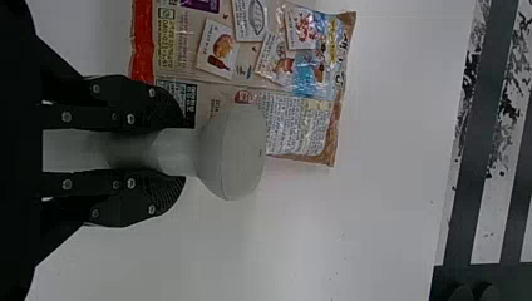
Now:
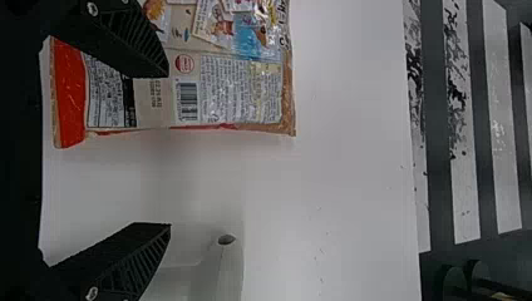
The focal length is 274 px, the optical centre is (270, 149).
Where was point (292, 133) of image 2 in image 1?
[331, 163]
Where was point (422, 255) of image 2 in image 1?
[435, 270]
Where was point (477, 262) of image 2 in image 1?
[489, 286]
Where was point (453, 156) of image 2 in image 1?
[489, 175]
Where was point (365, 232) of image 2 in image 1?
[382, 261]
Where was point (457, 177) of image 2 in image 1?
[488, 197]
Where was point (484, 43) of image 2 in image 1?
out of view
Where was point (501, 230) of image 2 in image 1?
[524, 258]
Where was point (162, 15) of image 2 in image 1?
[230, 53]
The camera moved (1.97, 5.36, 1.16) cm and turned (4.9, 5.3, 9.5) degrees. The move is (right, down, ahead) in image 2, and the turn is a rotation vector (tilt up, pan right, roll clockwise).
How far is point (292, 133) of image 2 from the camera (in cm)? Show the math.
Match in image 1: (331, 163)
Lens distortion: small
With the camera's turn undone = (331, 163) rotated by (-4.9, -5.3, -9.5) degrees = (309, 178)
Shift in y = 178 − 133 = 45 px
Pixels from centre = 178 − 149 = 29 px
Depth = (focal length × move down − pixels from centre × move ahead) / shift = (274 × 5.36 − 29 × 1.16) / 45 = (1468.64 − 33.64) / 45 = 1435 / 45 = 31.9 cm
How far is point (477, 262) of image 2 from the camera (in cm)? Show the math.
Match in image 1: (489, 286)
Lens distortion: small
With the camera's turn undone = (489, 286) rotated by (-4.9, -5.3, -9.5) degrees = (478, 270)
Shift in y = 270 − 262 = 8 px, too small to triangulate
Depth ≈ 205.8 cm
